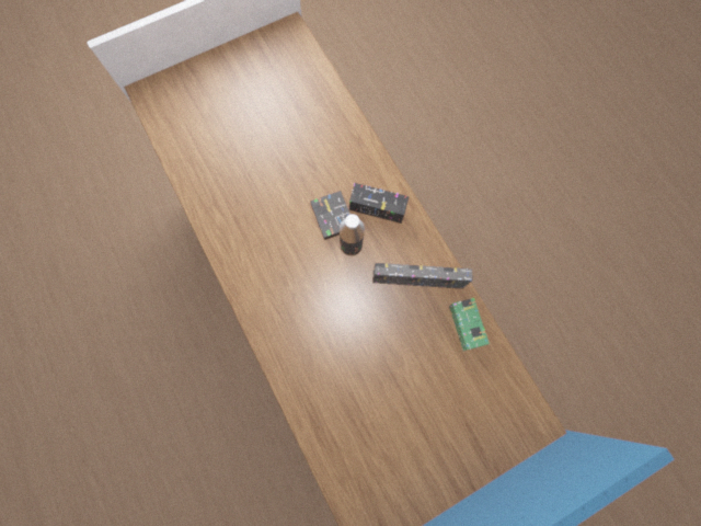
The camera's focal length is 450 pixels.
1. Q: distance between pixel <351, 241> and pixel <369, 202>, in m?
0.15
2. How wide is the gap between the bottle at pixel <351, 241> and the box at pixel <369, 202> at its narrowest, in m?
0.06
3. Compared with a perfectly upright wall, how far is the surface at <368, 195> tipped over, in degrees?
90
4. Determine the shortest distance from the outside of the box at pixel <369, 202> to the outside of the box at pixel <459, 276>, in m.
0.14
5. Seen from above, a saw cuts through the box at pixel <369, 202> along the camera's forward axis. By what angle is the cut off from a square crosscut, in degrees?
15
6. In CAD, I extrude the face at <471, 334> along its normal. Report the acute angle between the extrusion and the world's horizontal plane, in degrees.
90
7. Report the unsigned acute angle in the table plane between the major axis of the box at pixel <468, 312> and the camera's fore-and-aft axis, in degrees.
17
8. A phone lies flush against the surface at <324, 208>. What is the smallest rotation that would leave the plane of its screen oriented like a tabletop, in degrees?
0
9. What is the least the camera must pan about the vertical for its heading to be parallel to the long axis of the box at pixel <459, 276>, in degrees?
89
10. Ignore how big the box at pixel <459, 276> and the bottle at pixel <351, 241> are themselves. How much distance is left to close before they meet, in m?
0.06
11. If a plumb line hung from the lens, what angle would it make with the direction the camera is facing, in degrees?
16
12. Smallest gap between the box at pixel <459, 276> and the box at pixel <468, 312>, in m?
0.03
